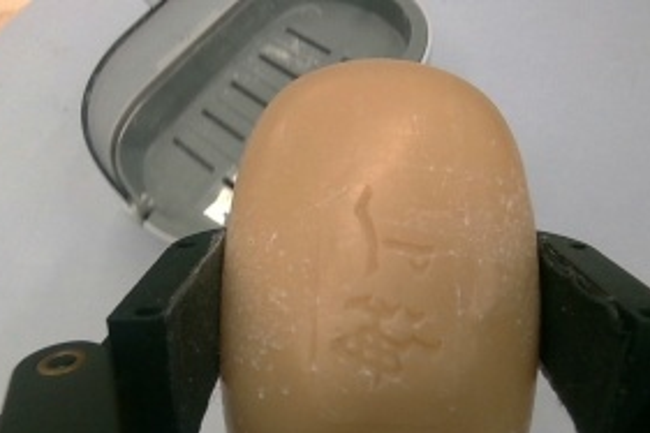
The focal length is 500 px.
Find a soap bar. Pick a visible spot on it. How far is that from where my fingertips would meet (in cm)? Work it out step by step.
Where the fingertips would meet: pixel (367, 256), depth ≈ 10.8 cm
Soap bar: pixel (380, 274), depth ≈ 7.7 cm
Ahead = object depth − fingertip depth = 7.7 − 10.8 = -3.1 cm
Right of the fingertips ≈ 0.1 cm
Down from the fingertips ≈ 0.4 cm
Total distance = √(ahead² + right² + down²) = √((-3.1)² + 0.1² + 0.4²) = 3.1 cm
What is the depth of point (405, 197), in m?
0.079
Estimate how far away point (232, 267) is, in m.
0.086
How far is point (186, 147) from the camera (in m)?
0.191
